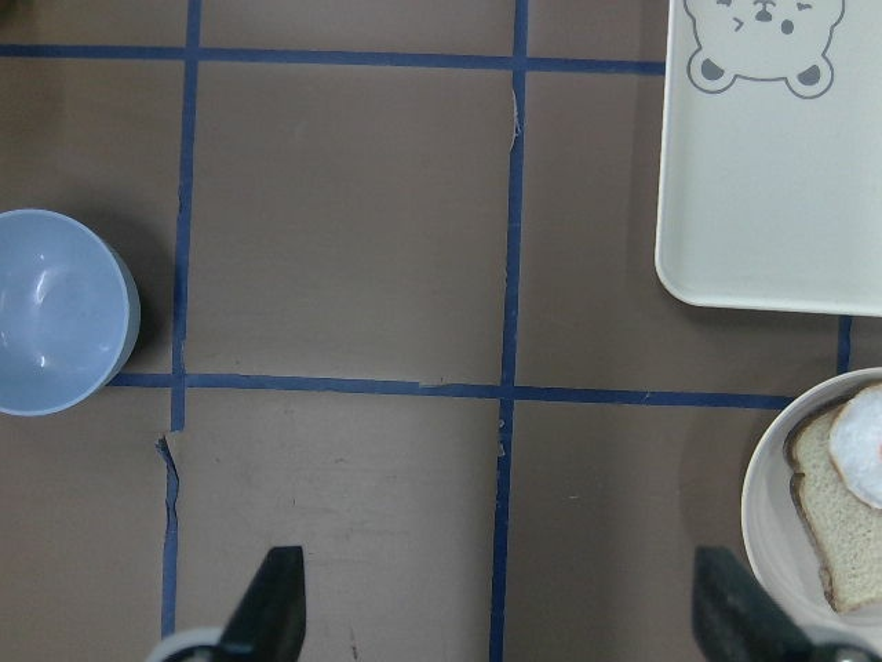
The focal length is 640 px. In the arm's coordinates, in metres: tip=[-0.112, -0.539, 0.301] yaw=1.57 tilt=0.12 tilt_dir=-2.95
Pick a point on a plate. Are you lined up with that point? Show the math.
Plate: at (782, 557)
Spot straight below the gripper: (471, 415)
Gap right in the picture ≈ 0.220 m
Gap up in the picture ≈ -0.102 m
Picture right, in the arm's axes = (cos(yaw), sin(yaw)) = (cos(1.57), sin(1.57)) = (0.001, 1.000)
Picture up, in the arm's axes = (-sin(yaw), cos(yaw)) = (-1.000, 0.001)
Move = gap right × picture right + gap up × picture up = 0.220 × (0.001, 1.000) + (-0.102) × (-1.000, 0.001) = (0.102, 0.220) m
Goal = tip + move = (-0.112, -0.539) + (0.102, 0.220) = (-0.010, -0.319) m
Distance to move = √(0.102² + 0.220²) = 0.242 m
Lined up (within 0.02 m)? 0.242 ≥ 0.02, so no
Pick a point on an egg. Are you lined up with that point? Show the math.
Egg: at (856, 433)
Spot straight below the gripper: (471, 415)
Gap right in the picture ≈ 0.264 m
Gap up in the picture ≈ -0.012 m
Picture right, in the arm's axes = (cos(yaw), sin(yaw)) = (cos(1.57), sin(1.57)) = (0.001, 1.000)
Picture up, in the arm's axes = (-sin(yaw), cos(yaw)) = (-1.000, 0.001)
Move = gap right × picture right + gap up × picture up = 0.264 × (0.001, 1.000) + (-0.012) × (-1.000, 0.001) = (0.012, 0.264) m
Goal = tip + move = (-0.112, -0.539) + (0.012, 0.264) = (-0.100, -0.275) m
Distance to move = √(0.012² + 0.264²) = 0.264 m
Lined up (within 0.02 m)? 0.264 ≥ 0.02, so no
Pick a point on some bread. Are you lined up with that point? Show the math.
Bread: at (844, 524)
Spot straight below the gripper: (471, 415)
Gap right in the picture ≈ 0.259 m
Gap up in the picture ≈ -0.076 m
Picture right, in the arm's axes = (cos(yaw), sin(yaw)) = (cos(1.57), sin(1.57)) = (0.001, 1.000)
Picture up, in the arm's axes = (-sin(yaw), cos(yaw)) = (-1.000, 0.001)
Move = gap right × picture right + gap up × picture up = 0.259 × (0.001, 1.000) + (-0.076) × (-1.000, 0.001) = (0.076, 0.259) m
Goal = tip + move = (-0.112, -0.539) + (0.076, 0.259) = (-0.036, -0.280) m
Distance to move = √(0.076² + 0.259²) = 0.270 m
Lined up (within 0.02 m)? 0.270 ≥ 0.02, so no
